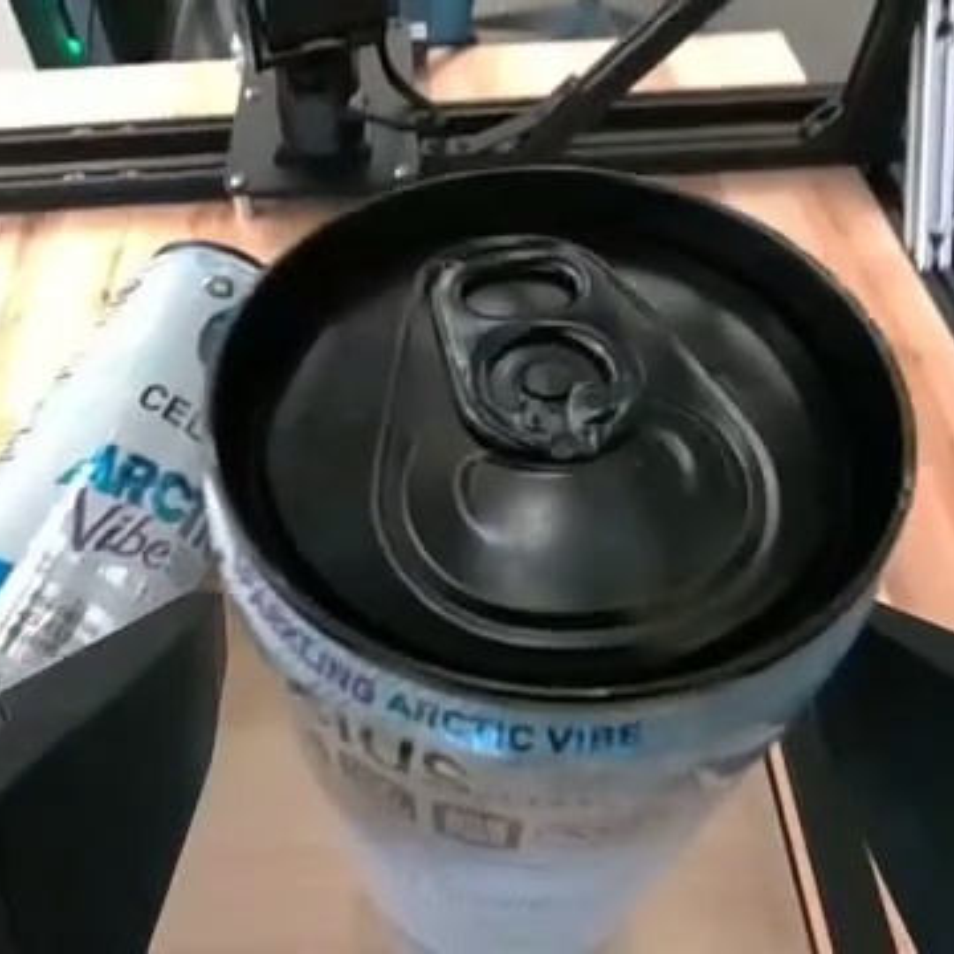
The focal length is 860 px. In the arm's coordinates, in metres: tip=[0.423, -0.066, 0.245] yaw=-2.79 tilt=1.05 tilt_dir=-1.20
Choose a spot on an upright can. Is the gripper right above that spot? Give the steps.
Upright can: pixel (555, 531)
Going straight down, the gripper lands at: (508, 634)
Offset right in the picture ≈ 0.003 m
Offset up in the picture ≈ -0.011 m, ignoring height (the point only appears above the landing spot because of the viewpoint)
Picture right, in the arm's axes = (cos(yaw), sin(yaw)) = (cos(-2.79), sin(-2.79)) = (-0.939, -0.344)
Picture up, in the arm's axes = (-sin(yaw), cos(yaw)) = (0.344, -0.939)
Move = offset right × picture right + offset up × picture up = 0.003 × (-0.939, -0.344) + (-0.011) × (0.344, -0.939) = (-0.007, 0.009) m
Target = tip + move = (0.423, -0.066) + (-0.007, 0.009) = (0.416, -0.057) m
Distance to move = √((-0.007)² + 0.009²) = 0.011 m
Lined up (within 0.02 m)? 0.011 < 0.02, so yes
